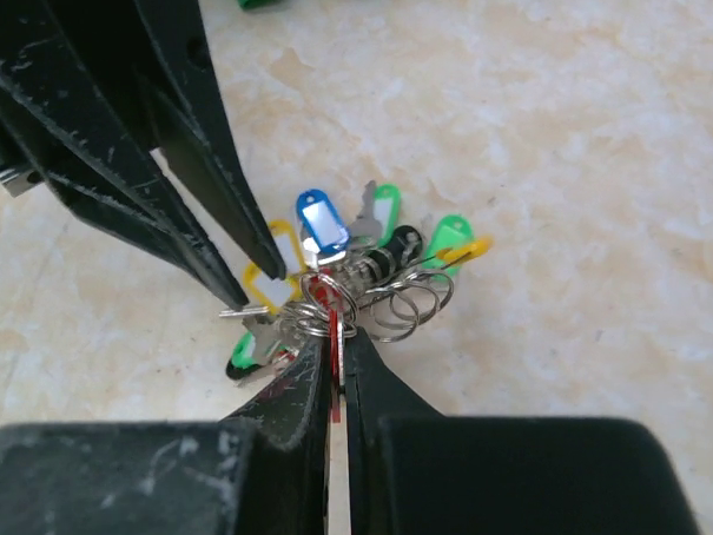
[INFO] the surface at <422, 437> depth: 3.3 centimetres
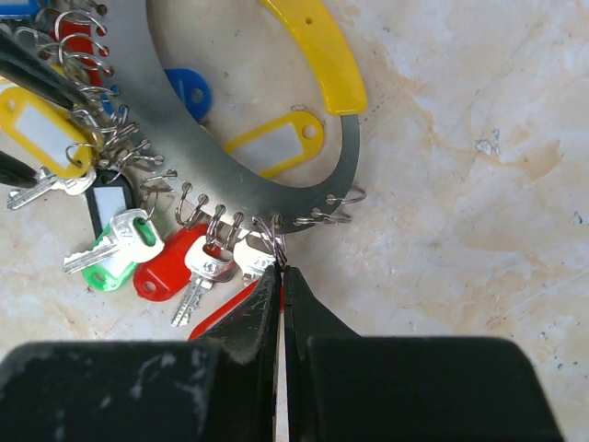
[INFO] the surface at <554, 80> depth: 15.6 centimetres
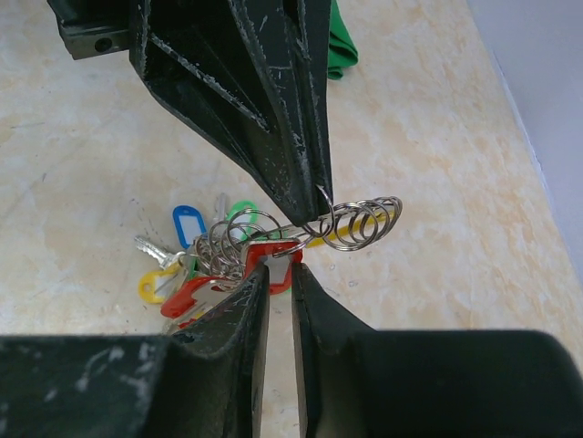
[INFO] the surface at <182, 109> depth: 13.2 centimetres
